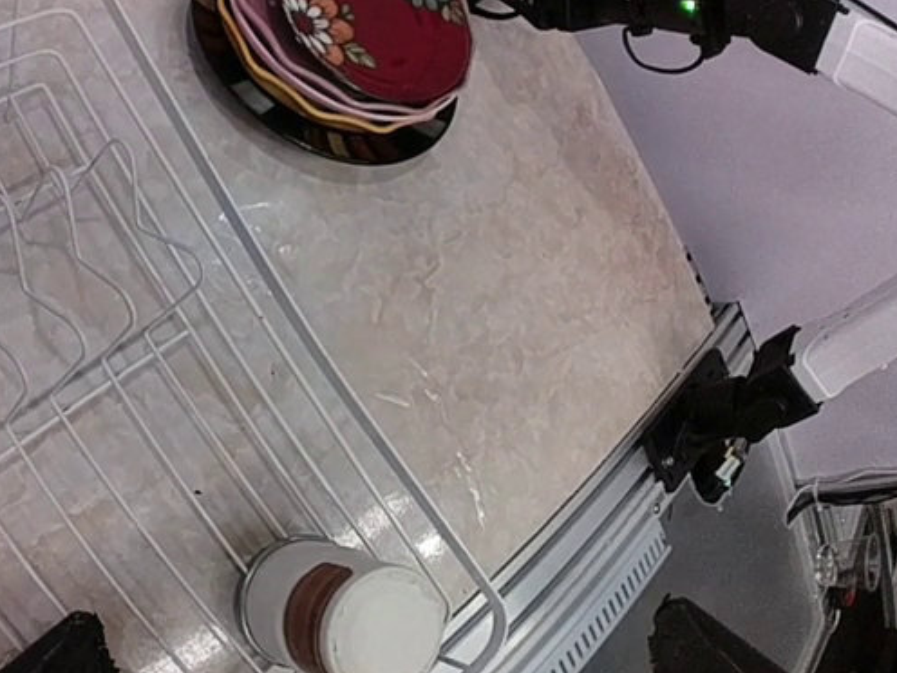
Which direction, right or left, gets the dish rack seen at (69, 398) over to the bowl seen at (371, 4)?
right
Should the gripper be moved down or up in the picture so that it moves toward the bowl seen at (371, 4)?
up
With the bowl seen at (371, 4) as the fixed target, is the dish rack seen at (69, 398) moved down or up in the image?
up
